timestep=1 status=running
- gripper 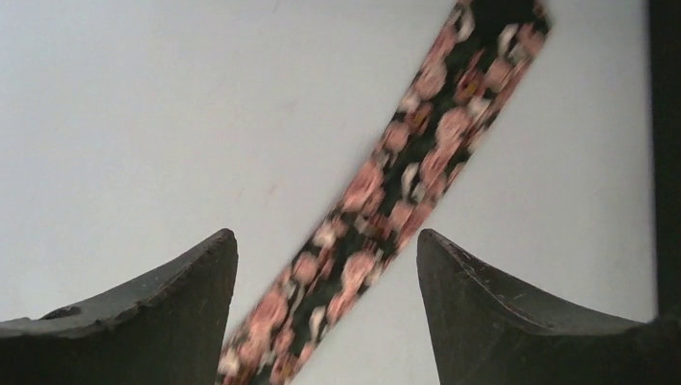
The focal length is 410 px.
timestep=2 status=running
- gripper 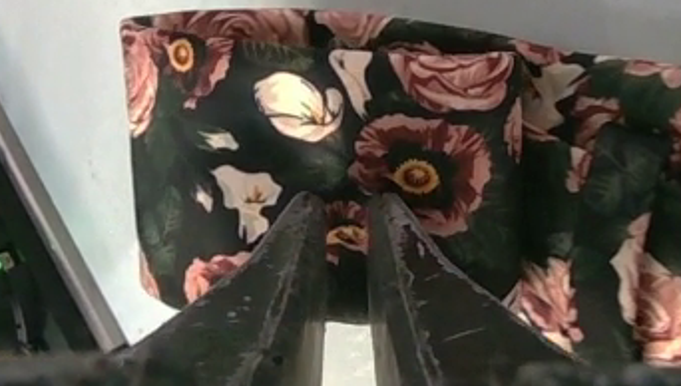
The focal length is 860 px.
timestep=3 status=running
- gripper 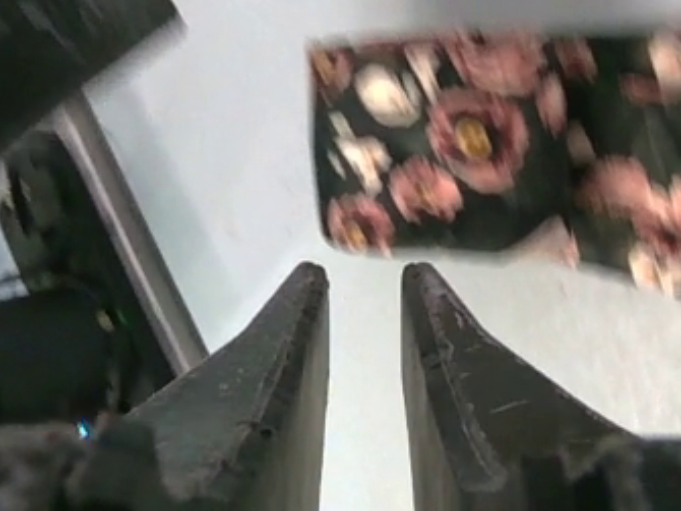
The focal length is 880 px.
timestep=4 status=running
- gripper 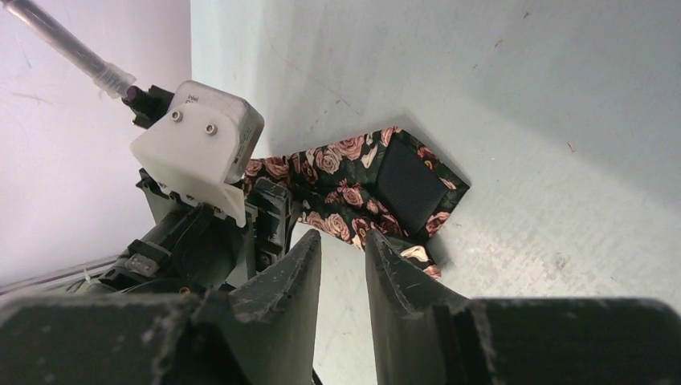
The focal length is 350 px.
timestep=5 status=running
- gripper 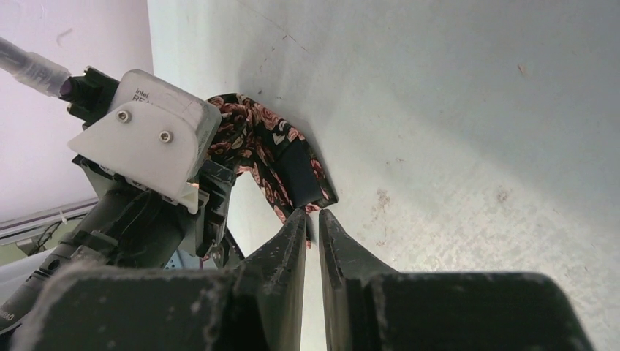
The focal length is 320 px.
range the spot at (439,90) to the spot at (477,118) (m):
0.022
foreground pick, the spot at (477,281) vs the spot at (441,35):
spot at (477,281)
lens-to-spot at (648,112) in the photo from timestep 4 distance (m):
0.121
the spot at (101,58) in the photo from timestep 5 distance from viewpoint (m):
0.568
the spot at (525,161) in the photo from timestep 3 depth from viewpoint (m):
0.198
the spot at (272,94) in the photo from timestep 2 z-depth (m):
0.149
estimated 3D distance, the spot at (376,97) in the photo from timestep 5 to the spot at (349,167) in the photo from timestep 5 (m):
0.053
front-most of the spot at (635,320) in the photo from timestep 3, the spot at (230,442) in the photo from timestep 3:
spot at (230,442) in the photo from timestep 3
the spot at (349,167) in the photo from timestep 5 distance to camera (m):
0.213
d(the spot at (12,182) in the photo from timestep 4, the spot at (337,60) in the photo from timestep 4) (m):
0.646
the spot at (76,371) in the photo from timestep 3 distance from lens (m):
0.373
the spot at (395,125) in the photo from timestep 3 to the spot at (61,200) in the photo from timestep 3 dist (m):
0.237
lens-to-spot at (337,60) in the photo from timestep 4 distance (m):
0.253
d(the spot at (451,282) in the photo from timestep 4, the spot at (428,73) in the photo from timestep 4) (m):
0.124
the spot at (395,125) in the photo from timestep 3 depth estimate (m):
0.210
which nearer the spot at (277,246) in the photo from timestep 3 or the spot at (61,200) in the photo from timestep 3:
spot at (277,246) in the photo from timestep 3
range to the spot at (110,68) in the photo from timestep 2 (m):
0.275
